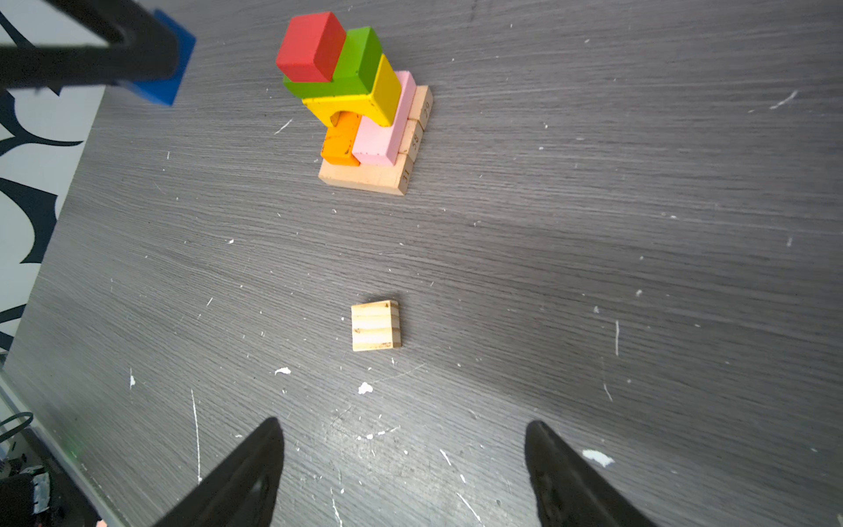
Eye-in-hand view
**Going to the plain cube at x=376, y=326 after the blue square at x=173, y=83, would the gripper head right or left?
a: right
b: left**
a

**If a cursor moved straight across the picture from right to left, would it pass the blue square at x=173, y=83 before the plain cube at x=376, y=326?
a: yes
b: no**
b

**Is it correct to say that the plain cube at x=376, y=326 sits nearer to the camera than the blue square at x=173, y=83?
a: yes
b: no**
b

